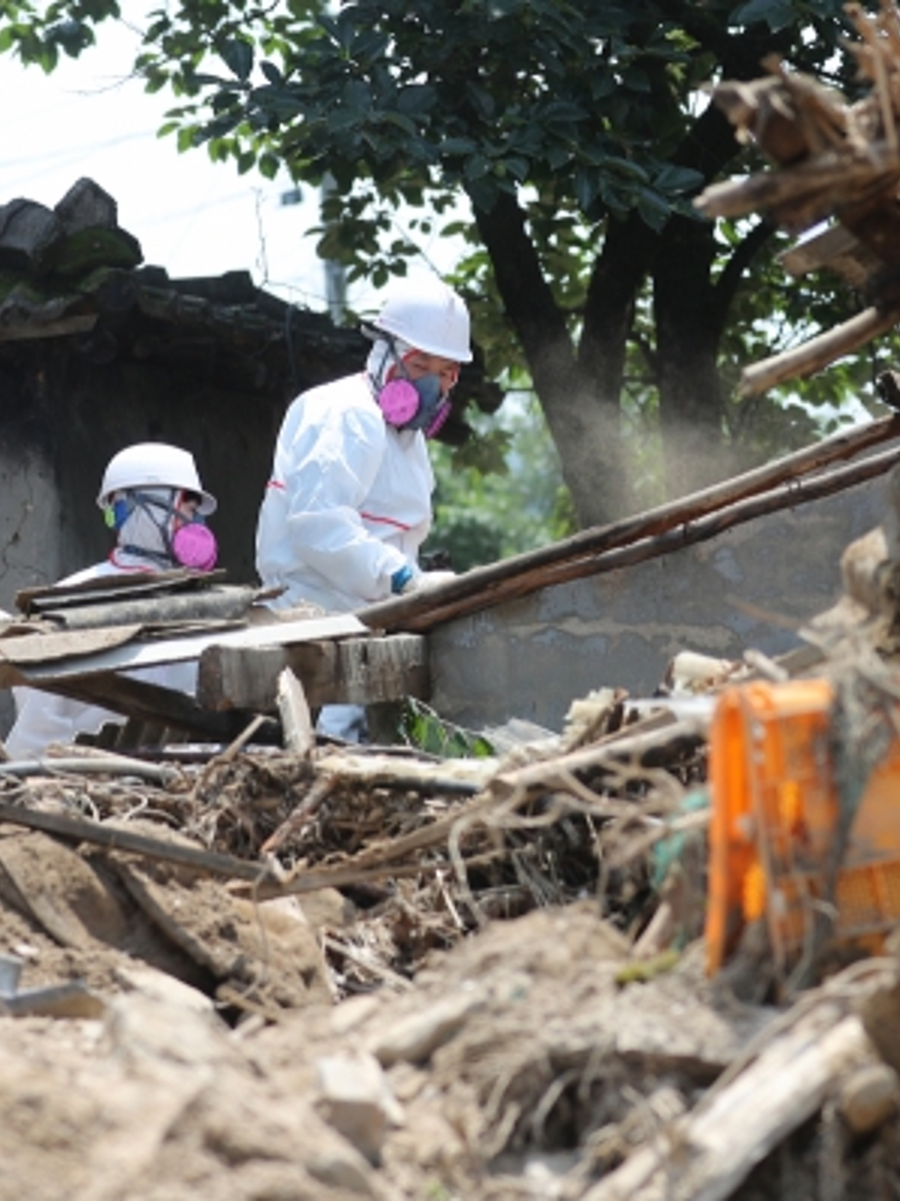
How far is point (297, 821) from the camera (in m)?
6.418
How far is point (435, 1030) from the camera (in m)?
4.258
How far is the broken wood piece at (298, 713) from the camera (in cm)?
729.3
